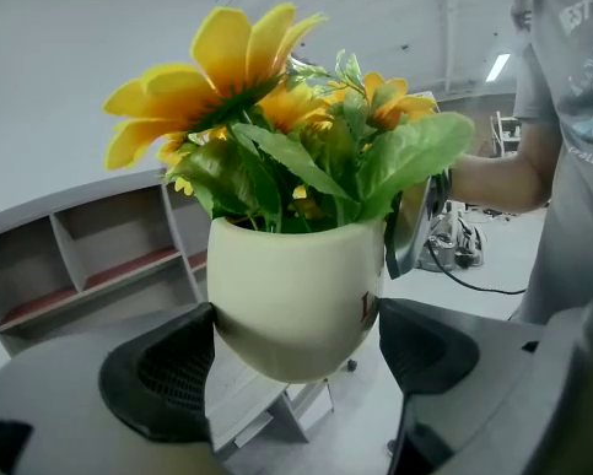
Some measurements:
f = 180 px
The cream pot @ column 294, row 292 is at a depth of 64 millimetres.
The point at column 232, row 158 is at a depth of 67 millimetres.
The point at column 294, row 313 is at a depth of 66 millimetres.
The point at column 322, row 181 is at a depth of 63 millimetres.
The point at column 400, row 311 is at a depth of 67 millimetres.
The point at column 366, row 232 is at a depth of 67 millimetres.
